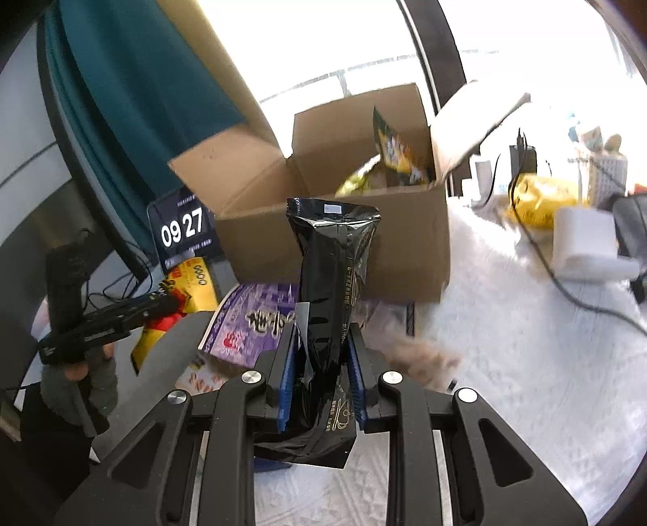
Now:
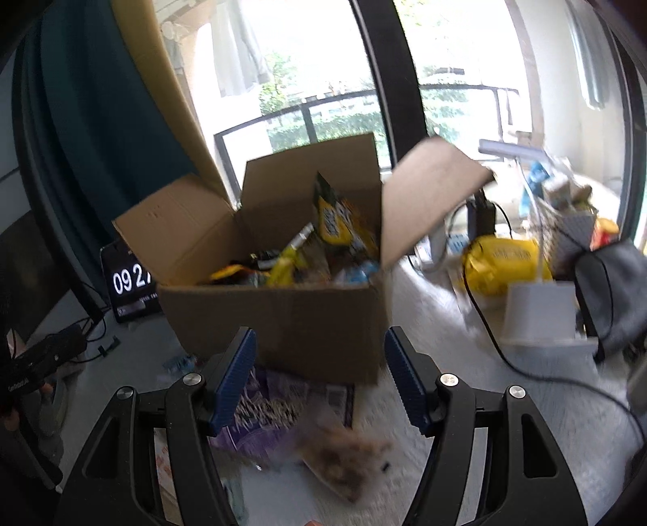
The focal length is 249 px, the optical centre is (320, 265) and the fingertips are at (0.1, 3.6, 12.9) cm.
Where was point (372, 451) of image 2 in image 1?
[440, 364]
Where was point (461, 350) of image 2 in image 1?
[515, 277]
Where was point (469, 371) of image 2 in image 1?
[523, 297]
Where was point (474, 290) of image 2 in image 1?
[523, 218]
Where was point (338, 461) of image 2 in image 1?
[406, 373]
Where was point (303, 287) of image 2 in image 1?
[371, 193]
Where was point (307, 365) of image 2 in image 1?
[371, 282]
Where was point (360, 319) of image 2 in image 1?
[426, 222]
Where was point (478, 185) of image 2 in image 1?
[516, 104]
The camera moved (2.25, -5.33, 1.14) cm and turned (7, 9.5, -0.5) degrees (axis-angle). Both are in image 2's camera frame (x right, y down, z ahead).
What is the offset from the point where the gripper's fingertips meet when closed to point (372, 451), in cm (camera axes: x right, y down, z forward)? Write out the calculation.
Same point in image 1: (440, 364)
Lens distortion: too large to triangulate
Depth by eye ≈ 16.0 cm
Right of the camera ≈ 4.3 cm
Down from the camera ≈ 15.4 cm
Offset = (right, down, depth) − fingertips = (4.3, 15.4, 16.0) − (0.1, 3.6, 12.9) = (4.2, 11.8, 3.1) cm
Between the fingers? no
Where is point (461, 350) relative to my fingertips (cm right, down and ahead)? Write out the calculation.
Same point in image 1: (515, 277)
Lens distortion: too large to triangulate
Depth by eye ≈ 23.6 cm
Right of the camera ≈ 15.9 cm
Down from the camera ≈ 9.6 cm
Offset = (right, down, depth) − fingertips = (15.9, 9.6, 23.6) − (0.1, 3.6, 12.9) = (15.8, 6.0, 10.7) cm
Between the fingers? no
